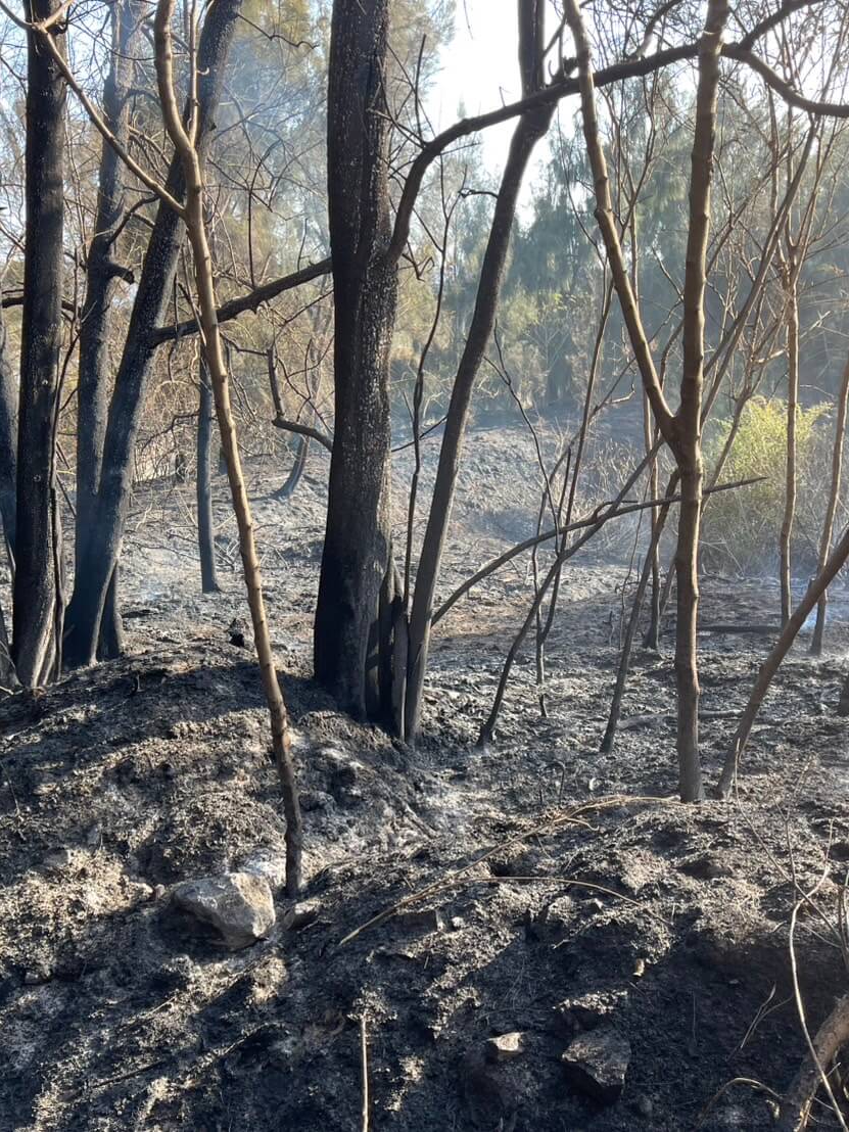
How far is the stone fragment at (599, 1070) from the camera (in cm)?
202.0
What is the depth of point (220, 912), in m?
2.928
